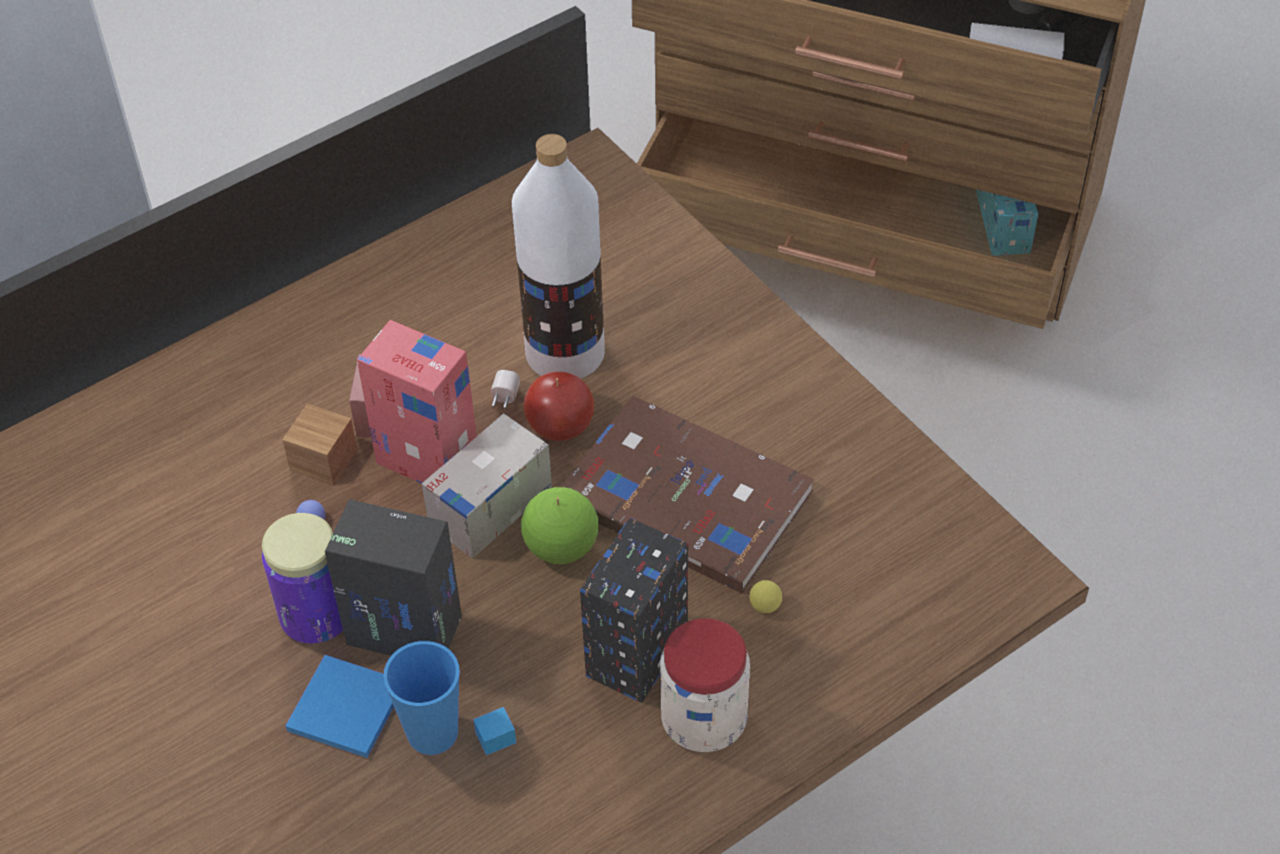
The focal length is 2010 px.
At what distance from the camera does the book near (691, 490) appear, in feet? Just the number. 6.8
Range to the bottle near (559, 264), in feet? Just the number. 6.8
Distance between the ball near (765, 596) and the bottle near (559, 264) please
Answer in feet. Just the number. 1.3
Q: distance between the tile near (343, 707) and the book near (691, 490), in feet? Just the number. 1.4
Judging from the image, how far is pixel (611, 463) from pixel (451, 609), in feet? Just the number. 0.8
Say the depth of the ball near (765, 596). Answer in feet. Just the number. 6.5
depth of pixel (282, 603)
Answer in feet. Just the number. 6.4
